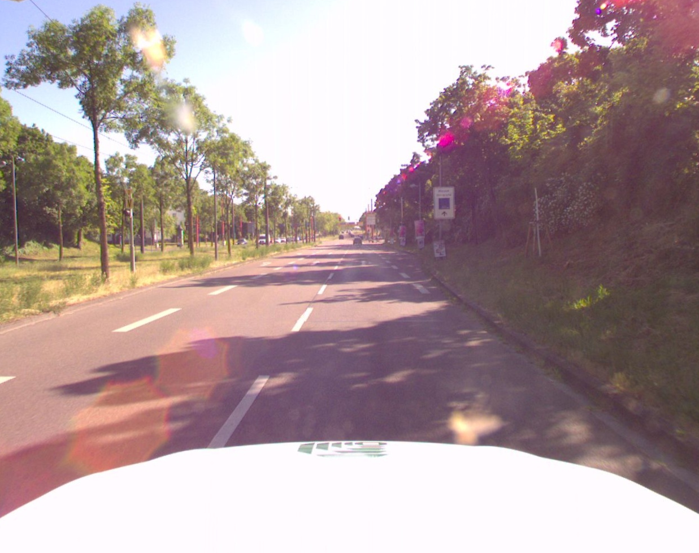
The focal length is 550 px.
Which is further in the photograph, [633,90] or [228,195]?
[228,195]

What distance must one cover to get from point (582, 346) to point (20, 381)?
20.6ft

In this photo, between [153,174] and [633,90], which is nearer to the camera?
[633,90]

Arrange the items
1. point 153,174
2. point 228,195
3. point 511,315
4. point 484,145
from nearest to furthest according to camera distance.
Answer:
point 511,315 → point 484,145 → point 228,195 → point 153,174

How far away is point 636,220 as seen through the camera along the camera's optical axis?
15729 mm

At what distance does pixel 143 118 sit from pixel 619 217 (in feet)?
48.1

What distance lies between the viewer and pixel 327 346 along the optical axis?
305 inches

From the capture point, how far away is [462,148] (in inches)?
1083

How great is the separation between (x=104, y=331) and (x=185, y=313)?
7.24 feet

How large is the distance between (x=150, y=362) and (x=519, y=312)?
234 inches

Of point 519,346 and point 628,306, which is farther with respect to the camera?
point 628,306

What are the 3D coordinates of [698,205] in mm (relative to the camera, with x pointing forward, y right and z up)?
(9978, 6261, 1284)

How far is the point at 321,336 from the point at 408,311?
3.28m

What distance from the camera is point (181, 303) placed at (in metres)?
12.7

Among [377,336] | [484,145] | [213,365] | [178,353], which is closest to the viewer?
[213,365]

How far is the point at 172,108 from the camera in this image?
14.6 meters

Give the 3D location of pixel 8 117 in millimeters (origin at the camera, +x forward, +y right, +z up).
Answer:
(26000, -16822, 7749)

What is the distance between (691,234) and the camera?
10462mm

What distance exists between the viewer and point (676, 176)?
14303mm

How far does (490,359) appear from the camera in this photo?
6.93m

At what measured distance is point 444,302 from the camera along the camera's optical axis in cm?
1279

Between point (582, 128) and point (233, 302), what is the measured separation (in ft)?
48.5

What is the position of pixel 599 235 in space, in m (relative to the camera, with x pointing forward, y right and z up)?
(16.53, 7.44, 1.24)
